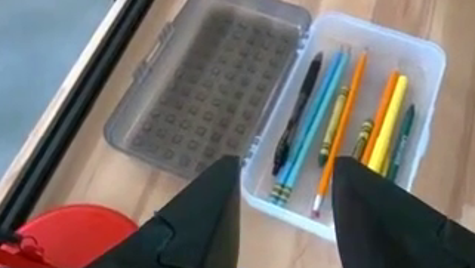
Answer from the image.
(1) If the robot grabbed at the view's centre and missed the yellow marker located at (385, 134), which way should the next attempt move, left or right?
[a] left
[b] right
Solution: [b]
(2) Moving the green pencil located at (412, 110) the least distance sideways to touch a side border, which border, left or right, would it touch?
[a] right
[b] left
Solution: [a]
